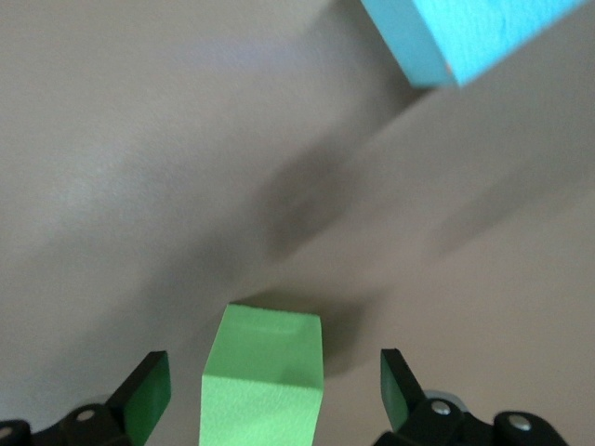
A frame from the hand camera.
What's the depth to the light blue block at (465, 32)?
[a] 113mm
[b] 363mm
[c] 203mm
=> a
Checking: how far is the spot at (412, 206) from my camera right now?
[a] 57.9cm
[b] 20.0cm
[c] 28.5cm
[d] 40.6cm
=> b
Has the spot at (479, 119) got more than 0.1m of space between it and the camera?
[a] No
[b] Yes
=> b
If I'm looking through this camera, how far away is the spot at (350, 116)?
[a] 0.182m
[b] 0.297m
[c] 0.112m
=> a
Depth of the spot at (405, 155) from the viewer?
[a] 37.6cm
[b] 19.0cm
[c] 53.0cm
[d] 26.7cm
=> b
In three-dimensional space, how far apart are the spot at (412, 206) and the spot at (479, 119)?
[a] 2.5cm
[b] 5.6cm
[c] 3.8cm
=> b
